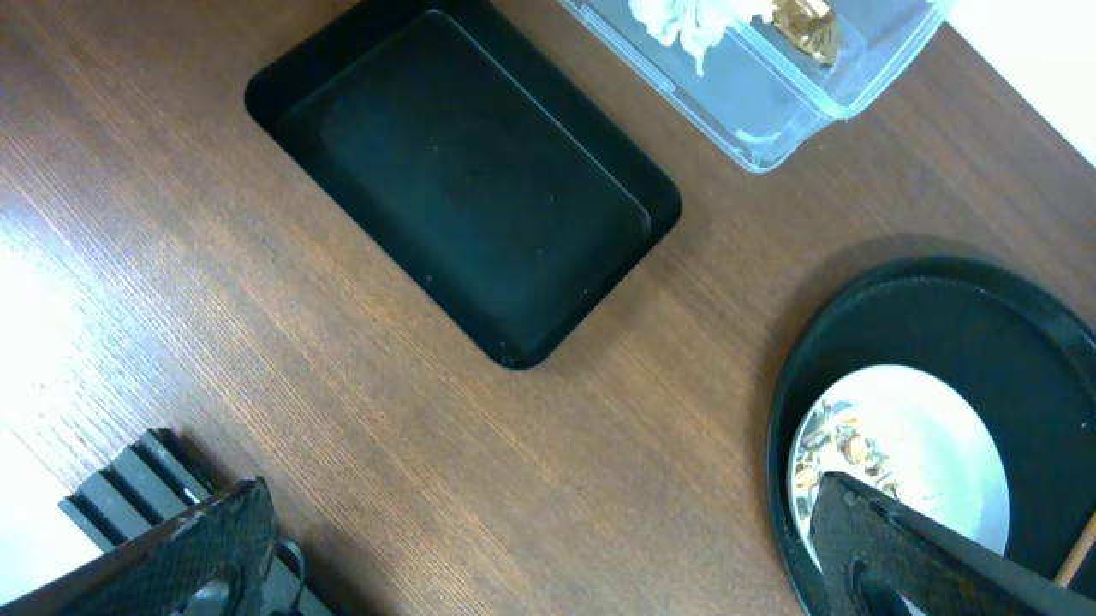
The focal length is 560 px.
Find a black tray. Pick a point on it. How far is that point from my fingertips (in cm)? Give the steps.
Where the fingertips would meet: at (544, 504), depth: about 9.5 cm
Black tray: at (447, 136), depth: about 42.7 cm
Ahead = object depth - fingertip depth = 42.7 - 9.5 = 33.2 cm
Right of the fingertips: about -7.8 cm
Down from the fingertips: about -16.6 cm
Distance = sqrt(ahead^2 + right^2 + down^2) = sqrt(33.2^2 + (-7.8)^2 + (-16.6)^2) = 37.9 cm
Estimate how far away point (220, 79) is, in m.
0.404
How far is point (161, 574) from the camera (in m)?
0.068
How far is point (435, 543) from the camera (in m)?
0.371
